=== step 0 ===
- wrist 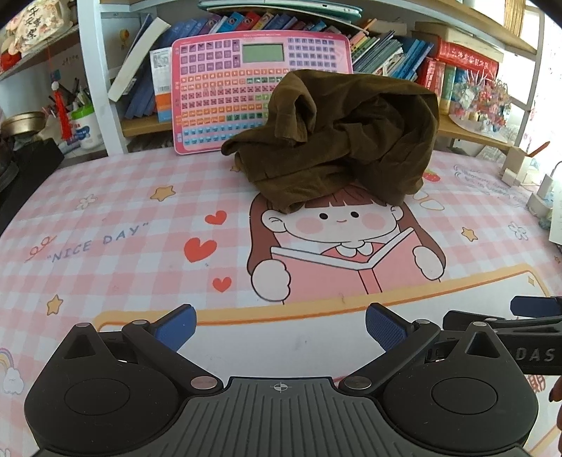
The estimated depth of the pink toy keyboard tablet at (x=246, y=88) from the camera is 37.4 cm.
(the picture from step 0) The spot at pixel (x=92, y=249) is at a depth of 25.0 cm.
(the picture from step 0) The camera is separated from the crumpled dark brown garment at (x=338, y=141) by 28.1 cm.
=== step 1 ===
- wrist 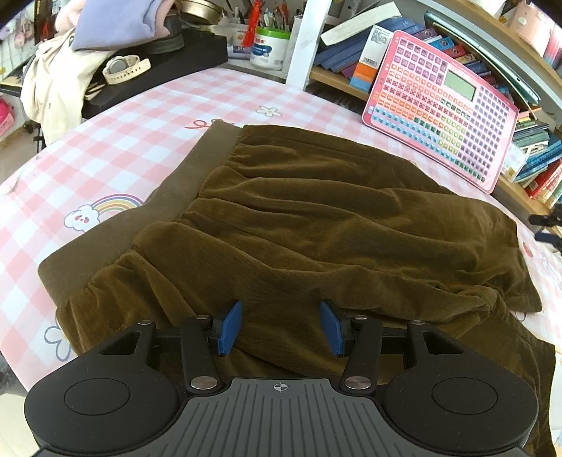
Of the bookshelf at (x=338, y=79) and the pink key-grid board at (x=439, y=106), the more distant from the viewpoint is the bookshelf.
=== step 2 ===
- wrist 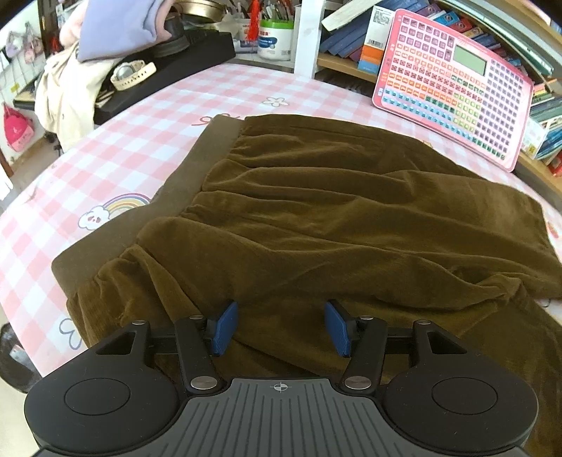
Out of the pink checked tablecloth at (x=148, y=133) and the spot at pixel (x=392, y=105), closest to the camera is the pink checked tablecloth at (x=148, y=133).
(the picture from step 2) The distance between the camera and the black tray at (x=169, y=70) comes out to 37.1 cm.
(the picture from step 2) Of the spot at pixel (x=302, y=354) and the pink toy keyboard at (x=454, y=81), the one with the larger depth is the pink toy keyboard at (x=454, y=81).
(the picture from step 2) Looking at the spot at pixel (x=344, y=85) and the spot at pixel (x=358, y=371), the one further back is the spot at pixel (x=344, y=85).
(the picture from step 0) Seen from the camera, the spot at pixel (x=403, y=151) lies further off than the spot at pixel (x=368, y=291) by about 5.1 cm.
